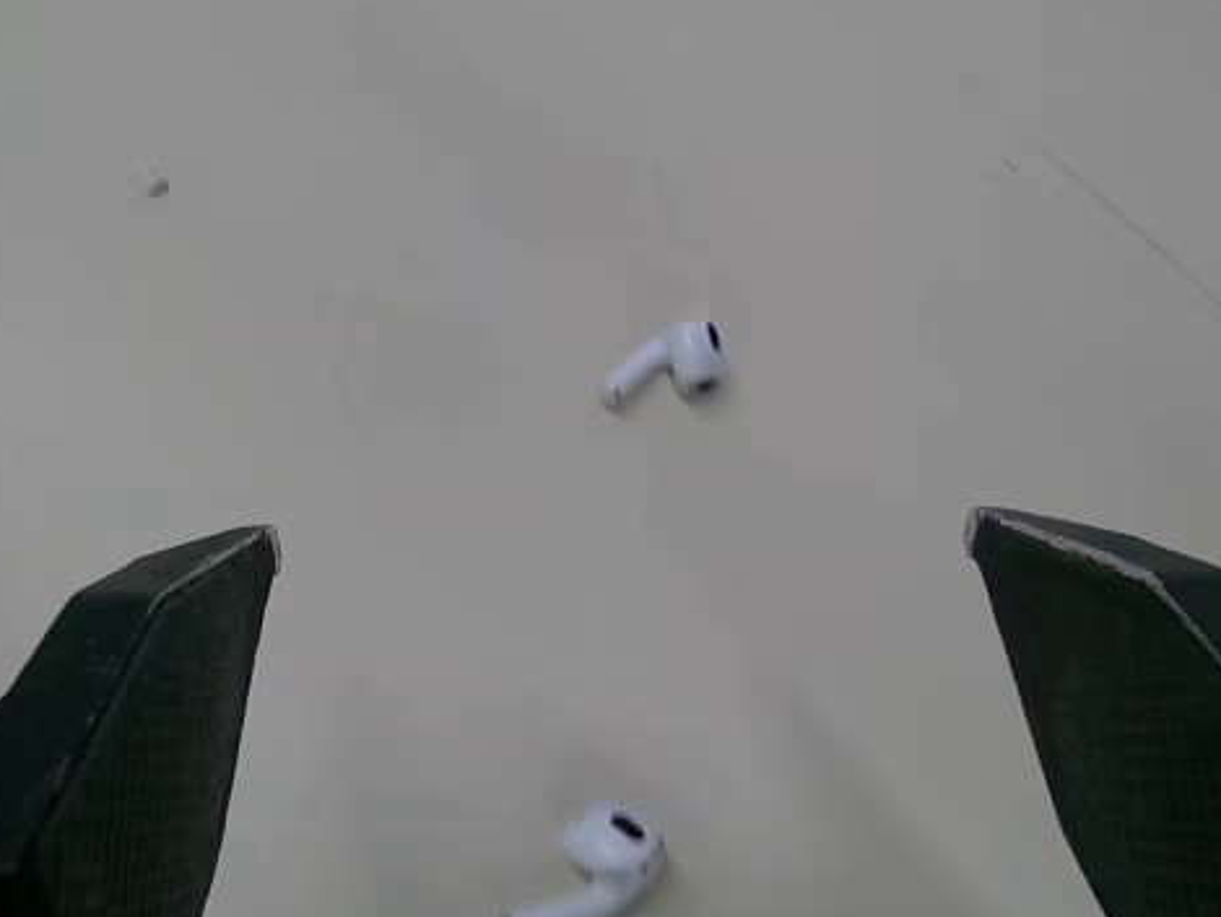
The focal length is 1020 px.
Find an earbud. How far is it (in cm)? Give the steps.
Position in the image: (689, 349)
Endpoints: (614, 370), (722, 358)
Span in the image = sqrt((722 - 614)^2 + (370 - 358)^2) = 109 px
True span ≈ 2.5 cm
Distance = focal length * true span / span in the image = 1020 * 2.5 / 109 = 23.4 cm
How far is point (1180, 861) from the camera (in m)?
0.070
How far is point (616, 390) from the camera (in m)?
0.227
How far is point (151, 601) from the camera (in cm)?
7.5
